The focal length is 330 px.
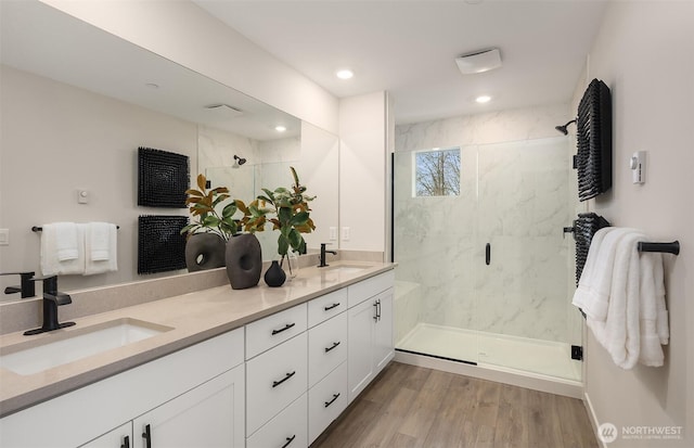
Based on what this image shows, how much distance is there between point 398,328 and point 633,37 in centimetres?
265

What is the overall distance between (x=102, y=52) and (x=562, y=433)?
124 inches

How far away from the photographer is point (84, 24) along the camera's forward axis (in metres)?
1.33

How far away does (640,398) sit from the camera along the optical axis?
1.26m

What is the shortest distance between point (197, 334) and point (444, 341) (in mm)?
2741

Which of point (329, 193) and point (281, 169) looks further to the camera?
point (329, 193)

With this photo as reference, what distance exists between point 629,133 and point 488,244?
73.9 inches

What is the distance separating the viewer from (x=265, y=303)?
1521mm

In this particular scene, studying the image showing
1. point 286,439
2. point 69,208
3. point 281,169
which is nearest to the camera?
point 69,208

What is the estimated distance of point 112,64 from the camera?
1.45 metres

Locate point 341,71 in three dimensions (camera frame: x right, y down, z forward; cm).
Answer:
(-5, -120, 256)

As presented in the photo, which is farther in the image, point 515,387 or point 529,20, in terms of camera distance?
point 515,387

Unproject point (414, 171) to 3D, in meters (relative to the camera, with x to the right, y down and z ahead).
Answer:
(0.68, -0.52, 3.29)

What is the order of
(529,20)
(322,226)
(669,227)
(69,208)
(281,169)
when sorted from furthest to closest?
1. (322,226)
2. (281,169)
3. (529,20)
4. (69,208)
5. (669,227)

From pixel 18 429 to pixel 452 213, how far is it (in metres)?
3.17

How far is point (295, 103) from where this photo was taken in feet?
8.41

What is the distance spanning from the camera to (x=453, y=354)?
298cm

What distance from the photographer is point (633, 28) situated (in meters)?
1.33

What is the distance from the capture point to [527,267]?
10.1ft

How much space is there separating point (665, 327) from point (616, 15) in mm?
1485

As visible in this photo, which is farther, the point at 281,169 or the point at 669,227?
the point at 281,169

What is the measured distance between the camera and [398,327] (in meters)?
3.19

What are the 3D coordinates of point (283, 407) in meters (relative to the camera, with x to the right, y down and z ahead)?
(-0.30, 0.85, 1.52)
